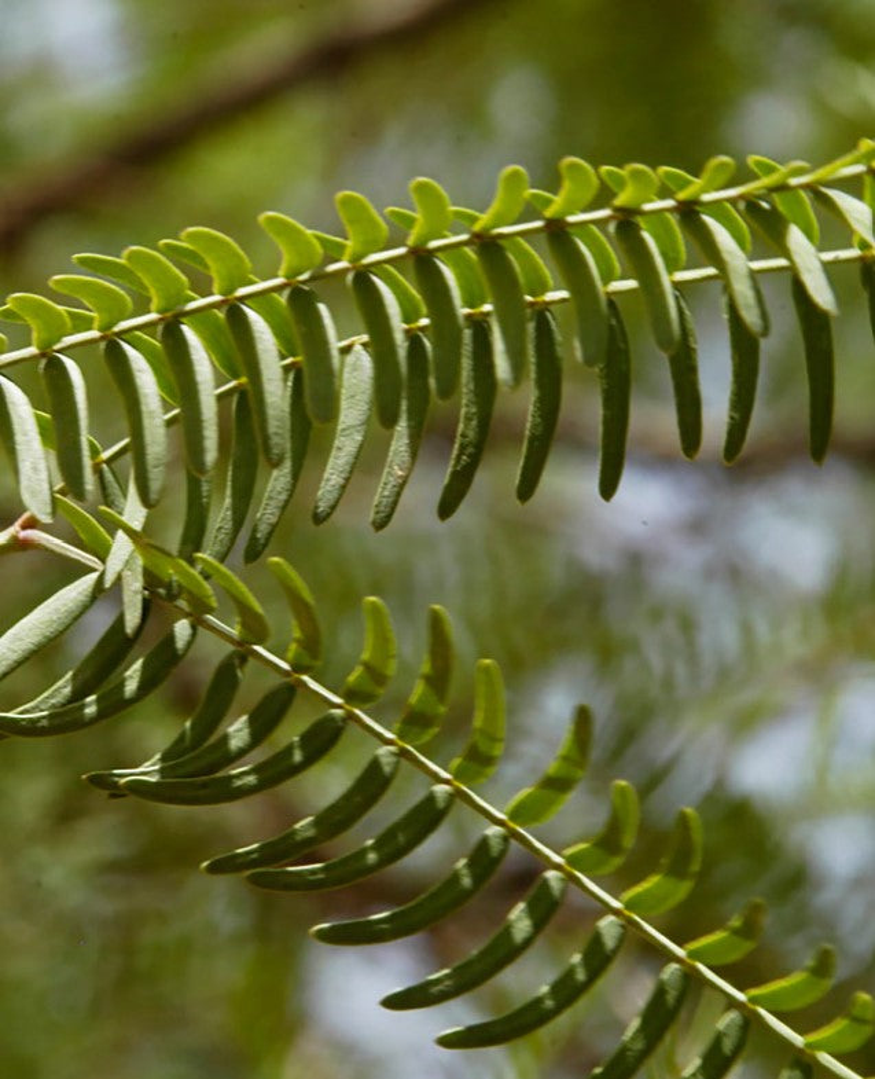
<question>Estimate how far from the lens the green leaflet at (247, 774) is. Roughly is fine.</question>
<answer>163 millimetres</answer>
<question>Estimate how far from the lens point (432, 210) is. Roughly is fine.</question>
<answer>165 millimetres</answer>
<question>Estimate how far from the lens point (493, 725) is. Roughly is fine.</question>
<answer>171 millimetres</answer>
<question>Estimate how far from the lens point (109, 693) is. Roughly is fine.</question>
<answer>161 millimetres</answer>
